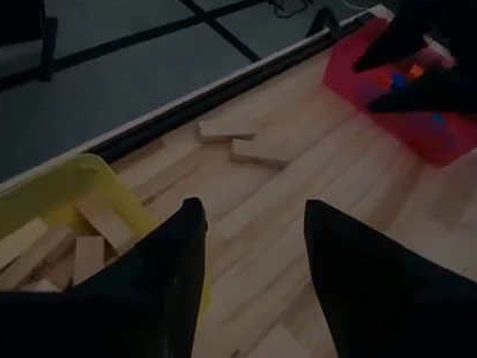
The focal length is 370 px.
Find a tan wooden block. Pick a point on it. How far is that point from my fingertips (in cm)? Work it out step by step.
Where the fingertips would meet: pixel (258, 220), depth: about 11.0 cm
Tan wooden block: pixel (90, 244), depth: about 33.9 cm
Ahead = object depth - fingertip depth = 33.9 - 11.0 = 22.9 cm
Right of the fingertips: about -13.3 cm
Down from the fingertips: about 6.2 cm
Straight-line distance = sqrt(ahead^2 + right^2 + down^2) = sqrt(22.9^2 + (-13.3)^2 + 6.2^2) = 27.2 cm
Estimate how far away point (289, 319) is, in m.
0.375
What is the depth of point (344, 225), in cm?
8.7
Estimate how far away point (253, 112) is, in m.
0.543
